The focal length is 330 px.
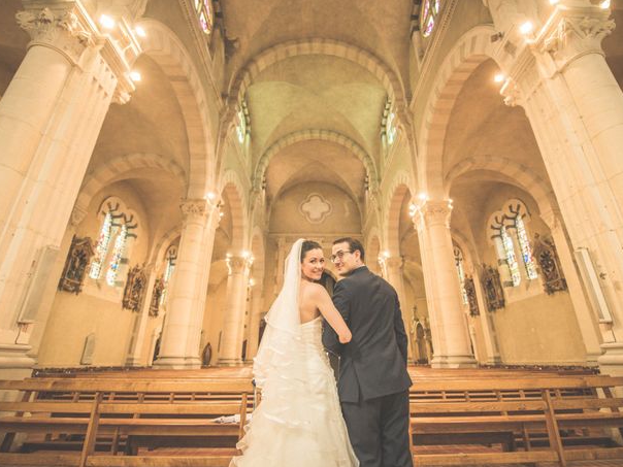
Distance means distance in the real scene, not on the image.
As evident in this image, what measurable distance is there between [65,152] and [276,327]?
3.68 metres

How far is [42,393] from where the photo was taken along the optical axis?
4103 millimetres

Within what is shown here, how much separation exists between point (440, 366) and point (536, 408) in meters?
6.17

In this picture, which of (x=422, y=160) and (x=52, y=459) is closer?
(x=52, y=459)

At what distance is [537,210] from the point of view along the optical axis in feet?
40.3

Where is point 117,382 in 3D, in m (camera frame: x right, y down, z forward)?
(-1.54, 1.19, 2.66)

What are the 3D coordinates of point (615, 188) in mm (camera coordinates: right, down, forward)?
(3357, -502, 3528)

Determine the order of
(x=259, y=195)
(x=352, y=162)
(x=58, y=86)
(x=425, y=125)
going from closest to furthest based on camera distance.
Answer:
(x=58, y=86)
(x=425, y=125)
(x=259, y=195)
(x=352, y=162)

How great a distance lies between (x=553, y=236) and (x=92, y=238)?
639 inches

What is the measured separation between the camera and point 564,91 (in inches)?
159

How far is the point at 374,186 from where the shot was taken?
606 inches

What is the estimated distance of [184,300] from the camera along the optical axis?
27.6 feet

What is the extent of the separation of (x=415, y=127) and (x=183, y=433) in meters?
9.93

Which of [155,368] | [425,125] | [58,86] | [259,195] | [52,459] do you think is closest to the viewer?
[52,459]

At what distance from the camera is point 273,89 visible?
14.8 m

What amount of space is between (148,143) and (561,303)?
1494cm

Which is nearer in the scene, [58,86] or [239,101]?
[58,86]

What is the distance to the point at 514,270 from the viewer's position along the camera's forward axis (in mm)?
13744

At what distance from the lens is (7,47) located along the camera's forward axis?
7.30 meters

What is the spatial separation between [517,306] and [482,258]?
266cm

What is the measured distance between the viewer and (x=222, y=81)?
36.2 ft

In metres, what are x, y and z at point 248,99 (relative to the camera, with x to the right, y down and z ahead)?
(-2.89, -6.14, 14.95)

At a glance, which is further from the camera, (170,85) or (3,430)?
(170,85)
